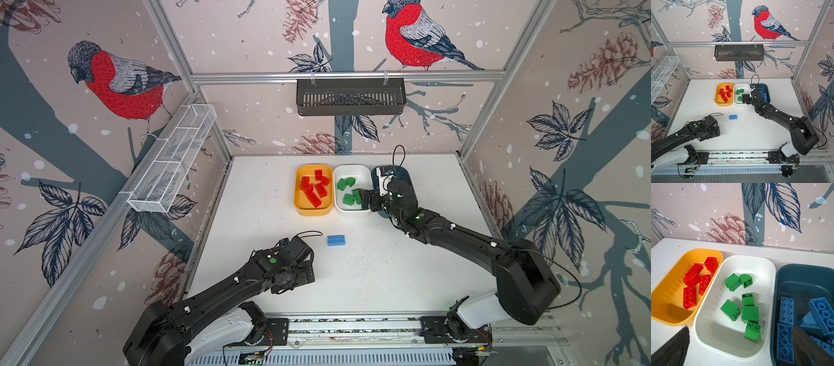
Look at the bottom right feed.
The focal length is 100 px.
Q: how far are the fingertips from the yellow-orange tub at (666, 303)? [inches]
About 13.2 inches.
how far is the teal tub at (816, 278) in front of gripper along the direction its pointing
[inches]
Still 7.2 inches.
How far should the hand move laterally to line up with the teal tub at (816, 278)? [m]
For the teal tub at (816, 278): 0.214 metres to the right.
